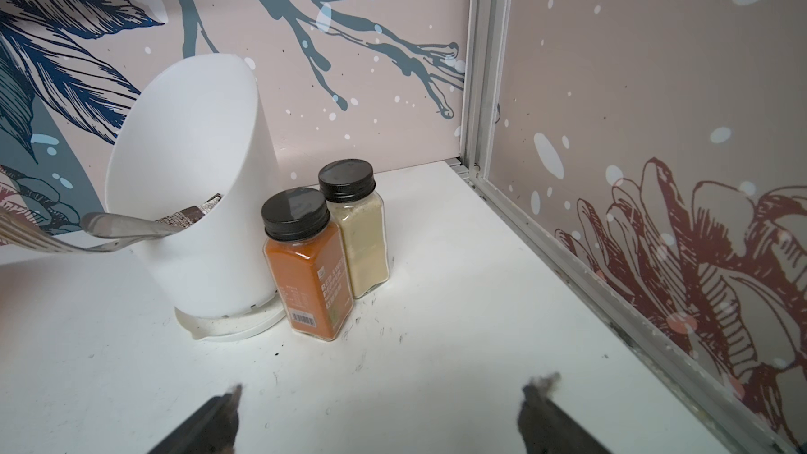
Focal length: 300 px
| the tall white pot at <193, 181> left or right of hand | Left. |
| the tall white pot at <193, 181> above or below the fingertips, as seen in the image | Above. |
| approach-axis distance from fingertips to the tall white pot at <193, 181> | 19.6 cm. |
